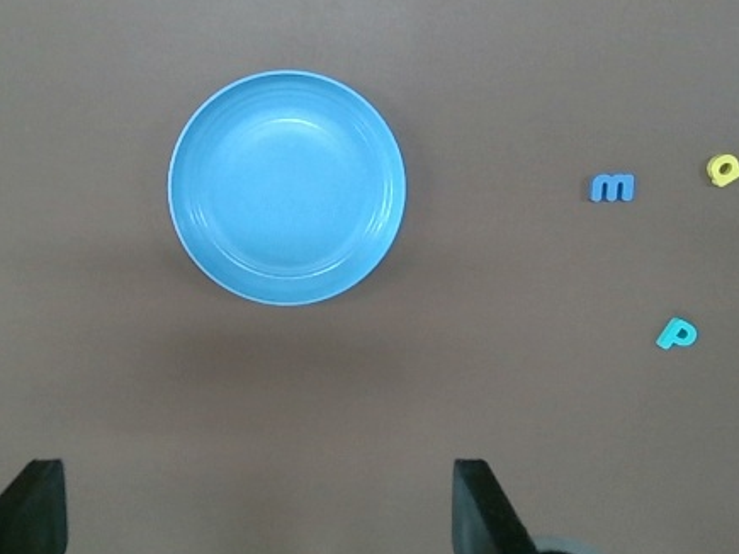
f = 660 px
Input: Compute the distance between the fingertips and the blue plate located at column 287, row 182. Tell me briefly.
Output: The blue plate lies roughly 40.9cm from the fingertips.
